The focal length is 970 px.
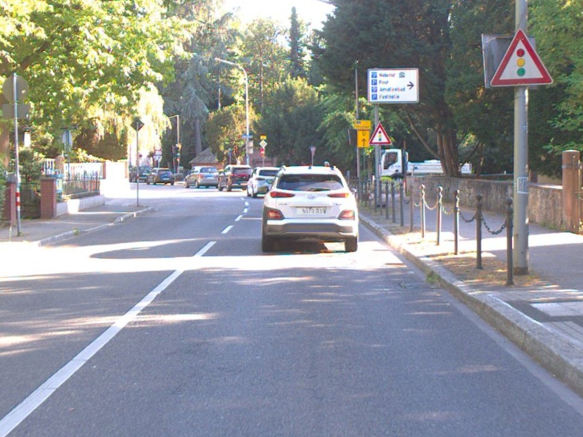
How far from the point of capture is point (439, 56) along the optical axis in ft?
135

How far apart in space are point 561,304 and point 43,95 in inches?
1048

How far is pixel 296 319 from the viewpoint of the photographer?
986 centimetres

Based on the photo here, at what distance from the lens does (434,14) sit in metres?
39.2

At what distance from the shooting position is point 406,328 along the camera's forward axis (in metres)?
9.38

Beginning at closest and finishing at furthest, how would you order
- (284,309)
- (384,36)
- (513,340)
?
(513,340) < (284,309) < (384,36)

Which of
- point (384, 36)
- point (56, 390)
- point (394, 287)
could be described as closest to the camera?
point (56, 390)

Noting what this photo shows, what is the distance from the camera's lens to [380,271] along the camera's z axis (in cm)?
1461

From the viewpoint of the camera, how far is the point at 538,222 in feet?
72.1

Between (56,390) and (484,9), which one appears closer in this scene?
(56,390)

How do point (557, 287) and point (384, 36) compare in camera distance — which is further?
point (384, 36)

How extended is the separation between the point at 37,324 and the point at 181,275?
4.28m

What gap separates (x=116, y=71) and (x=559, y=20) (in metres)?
15.9

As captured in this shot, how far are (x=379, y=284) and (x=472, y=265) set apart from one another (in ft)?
6.08

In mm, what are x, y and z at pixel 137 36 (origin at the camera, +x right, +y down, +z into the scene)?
(-5636, -6336, 35291)

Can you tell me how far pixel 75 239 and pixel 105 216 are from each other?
339 inches

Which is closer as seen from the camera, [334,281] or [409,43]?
[334,281]

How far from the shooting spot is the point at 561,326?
844 centimetres

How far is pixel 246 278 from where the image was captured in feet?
44.3

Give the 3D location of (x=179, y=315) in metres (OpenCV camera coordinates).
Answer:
(-1.15, 0.95, 10.09)

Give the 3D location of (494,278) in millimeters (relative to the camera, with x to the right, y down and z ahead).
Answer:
(2653, 750, 12668)

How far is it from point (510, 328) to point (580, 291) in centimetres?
183

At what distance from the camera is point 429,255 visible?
16.0 m
